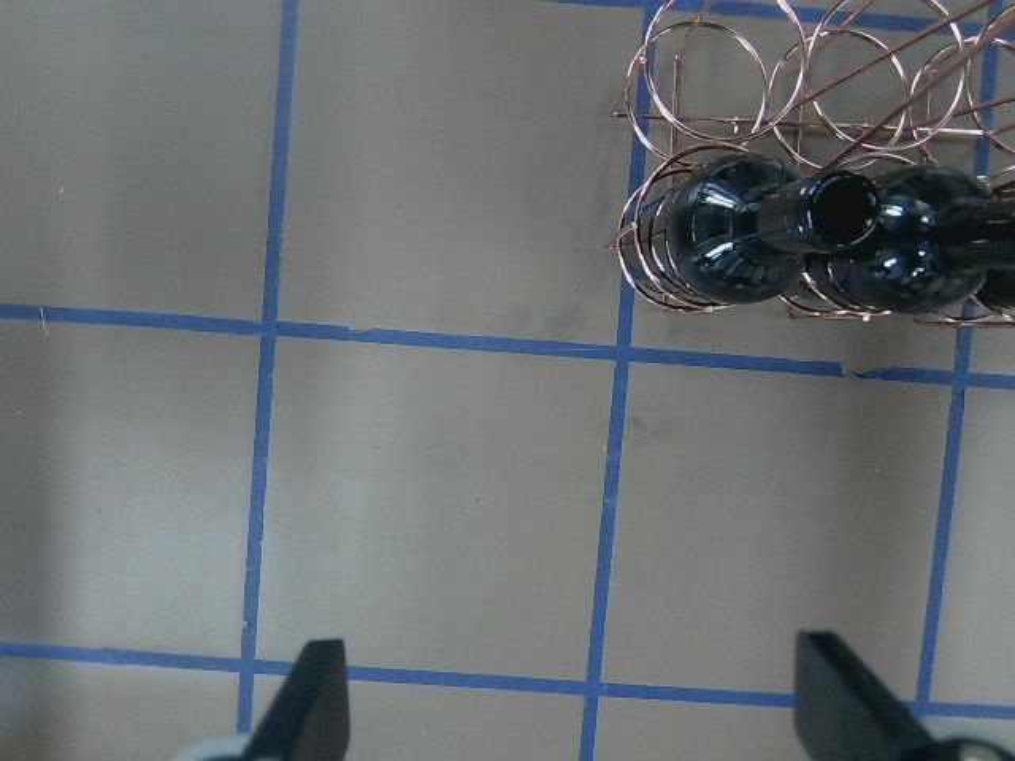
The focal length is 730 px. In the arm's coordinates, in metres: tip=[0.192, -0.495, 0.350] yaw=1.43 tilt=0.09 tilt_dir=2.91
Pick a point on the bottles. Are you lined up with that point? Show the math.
Bottles: pixel (722, 238)
Going straight down, the gripper lands at: (526, 462)
Gap right in the image ≈ 0.085 m
Gap up in the image ≈ 0.120 m
Image right, in the arm's axes = (cos(yaw), sin(yaw)) = (cos(1.43), sin(1.43)) = (0.140, 0.990)
Image up, in the arm's axes = (-sin(yaw), cos(yaw)) = (-0.990, 0.140)
Move = gap right · image right + gap up · image up = 0.085 · (0.140, 0.990) + 0.120 · (-0.990, 0.140) = (-0.107, 0.101) m
Target = tip + move = (0.192, -0.495) + (-0.107, 0.101) = (0.085, -0.394) m
Distance to move = √((-0.107)² + 0.101²) = 0.147 m
Lined up (within 0.02 m)? 0.147 ≥ 0.02, so no
